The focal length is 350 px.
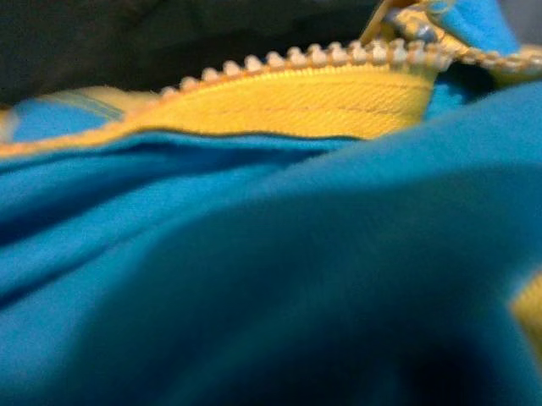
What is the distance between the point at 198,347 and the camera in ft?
0.211

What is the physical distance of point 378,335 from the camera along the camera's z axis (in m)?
0.063

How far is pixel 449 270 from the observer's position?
65mm

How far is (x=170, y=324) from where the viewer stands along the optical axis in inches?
2.53

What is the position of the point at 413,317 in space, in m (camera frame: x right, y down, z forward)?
(0.026, 0.022, 0.063)

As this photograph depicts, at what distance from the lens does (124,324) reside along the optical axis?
65 mm

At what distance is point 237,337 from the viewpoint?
0.214ft

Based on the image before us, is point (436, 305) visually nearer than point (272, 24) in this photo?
Yes

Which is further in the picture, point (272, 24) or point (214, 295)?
point (272, 24)

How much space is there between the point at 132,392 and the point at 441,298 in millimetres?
59

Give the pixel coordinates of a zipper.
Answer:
[322,57]

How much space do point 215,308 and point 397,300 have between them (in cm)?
3.4

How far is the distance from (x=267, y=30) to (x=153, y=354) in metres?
0.276

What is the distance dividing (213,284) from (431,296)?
0.041m

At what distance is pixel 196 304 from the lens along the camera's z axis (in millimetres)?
66

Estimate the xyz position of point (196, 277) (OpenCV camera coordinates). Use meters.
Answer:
(-0.015, 0.015, 0.067)

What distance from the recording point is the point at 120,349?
2.50 inches
